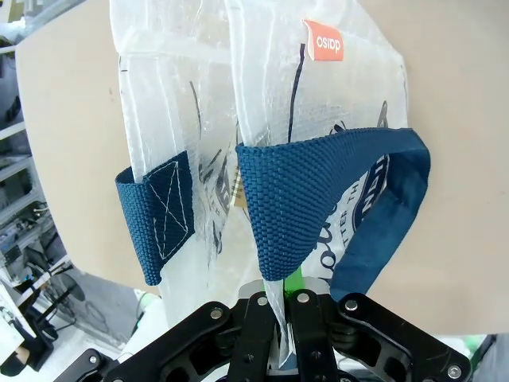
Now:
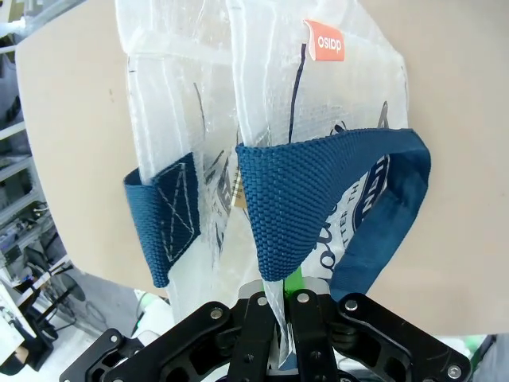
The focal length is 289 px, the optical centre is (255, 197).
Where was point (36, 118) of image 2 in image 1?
[36, 119]
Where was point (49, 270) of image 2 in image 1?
[49, 270]
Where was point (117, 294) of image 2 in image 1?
[117, 293]
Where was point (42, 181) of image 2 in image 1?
[42, 181]
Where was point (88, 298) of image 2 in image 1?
[88, 298]
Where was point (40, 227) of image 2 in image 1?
[40, 227]
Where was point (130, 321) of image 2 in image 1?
[129, 321]
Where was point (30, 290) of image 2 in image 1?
[30, 290]
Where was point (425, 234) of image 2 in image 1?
[424, 234]
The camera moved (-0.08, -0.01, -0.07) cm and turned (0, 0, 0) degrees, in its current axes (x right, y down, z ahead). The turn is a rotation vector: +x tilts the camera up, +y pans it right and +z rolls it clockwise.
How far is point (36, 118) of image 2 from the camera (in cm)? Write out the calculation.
In image 1: (36, 119)
Lens distortion: too large to triangulate
Depth by eye: about 47.0 cm
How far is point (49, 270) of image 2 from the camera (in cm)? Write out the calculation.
In image 1: (49, 270)
Lens distortion: too large to triangulate
Depth by eye: about 195.4 cm
